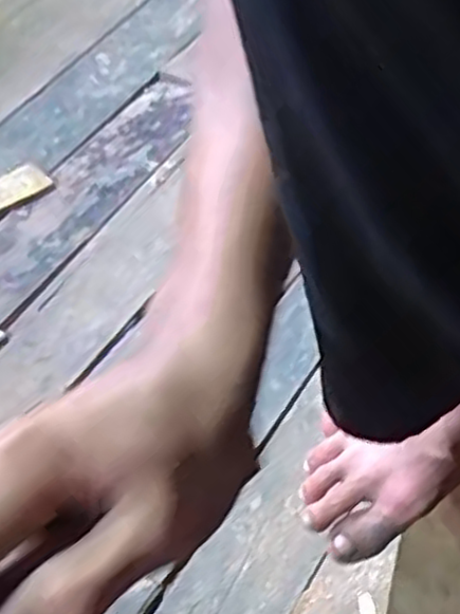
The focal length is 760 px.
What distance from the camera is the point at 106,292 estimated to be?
1364 mm

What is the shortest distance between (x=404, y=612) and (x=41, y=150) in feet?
3.918

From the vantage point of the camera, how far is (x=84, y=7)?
202.1cm

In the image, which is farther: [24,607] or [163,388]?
[163,388]

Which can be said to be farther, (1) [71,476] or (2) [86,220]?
(2) [86,220]

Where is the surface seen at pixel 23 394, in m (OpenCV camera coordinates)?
(-0.319, 0.140, 1.197)

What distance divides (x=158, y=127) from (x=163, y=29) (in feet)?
1.260

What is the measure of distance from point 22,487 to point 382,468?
305 mm

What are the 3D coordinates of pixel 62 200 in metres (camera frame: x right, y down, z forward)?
(-0.314, -0.192, 1.530)

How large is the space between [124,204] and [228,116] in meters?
1.228

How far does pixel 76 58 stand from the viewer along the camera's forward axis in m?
1.881

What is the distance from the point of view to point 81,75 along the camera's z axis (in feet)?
6.041

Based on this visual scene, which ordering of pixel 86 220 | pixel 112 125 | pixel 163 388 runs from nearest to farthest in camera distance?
pixel 163 388, pixel 86 220, pixel 112 125

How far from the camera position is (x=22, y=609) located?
0.211m

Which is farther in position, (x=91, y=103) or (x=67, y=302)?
(x=91, y=103)

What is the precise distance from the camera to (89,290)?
1.369 m

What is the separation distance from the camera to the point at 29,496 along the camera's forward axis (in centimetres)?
22.4

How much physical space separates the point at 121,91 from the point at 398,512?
1.475 meters

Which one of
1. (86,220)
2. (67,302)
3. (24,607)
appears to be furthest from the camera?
(86,220)

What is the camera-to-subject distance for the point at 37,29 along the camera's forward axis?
1.976 metres

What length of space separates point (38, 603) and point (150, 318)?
115 mm

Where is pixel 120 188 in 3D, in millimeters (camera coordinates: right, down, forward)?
(-210, -220, 1560)

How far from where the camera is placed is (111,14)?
2007mm
